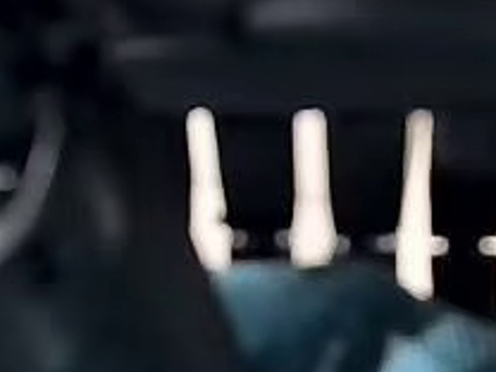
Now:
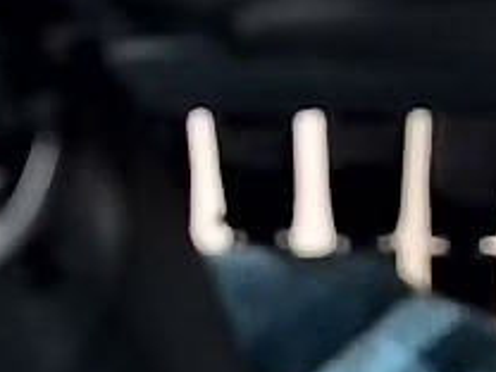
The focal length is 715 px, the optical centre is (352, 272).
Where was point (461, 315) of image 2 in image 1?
on the gripper
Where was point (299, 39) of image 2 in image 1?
on the gripper
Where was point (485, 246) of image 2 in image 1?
on the gripper
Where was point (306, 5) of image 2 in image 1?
on the gripper
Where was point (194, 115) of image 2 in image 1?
on the gripper
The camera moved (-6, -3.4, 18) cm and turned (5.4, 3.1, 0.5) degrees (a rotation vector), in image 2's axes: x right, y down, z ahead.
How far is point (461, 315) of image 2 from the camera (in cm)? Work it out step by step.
Same point in image 1: it moves with the camera, so can't triangulate
Estimated depth: about 11.8 cm
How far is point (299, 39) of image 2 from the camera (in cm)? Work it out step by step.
Same point in image 1: it moves with the camera, so can't triangulate
Estimated depth: about 6.8 cm
